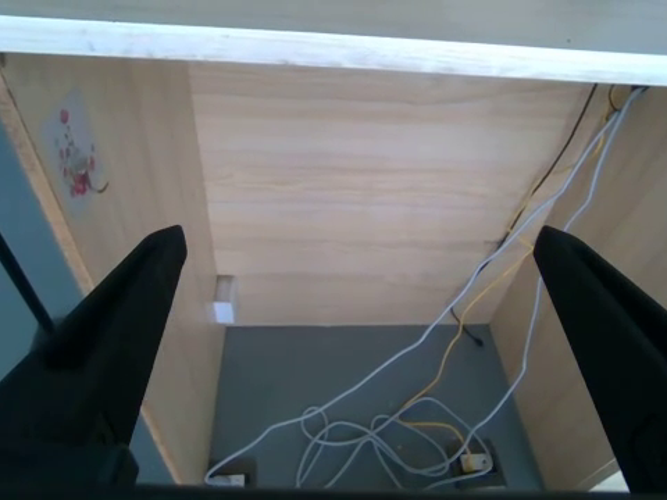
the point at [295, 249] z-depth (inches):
44
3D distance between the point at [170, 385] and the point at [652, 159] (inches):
35
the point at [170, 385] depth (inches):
29
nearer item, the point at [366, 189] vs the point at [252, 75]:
point at [252, 75]
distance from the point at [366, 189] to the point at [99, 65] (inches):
25
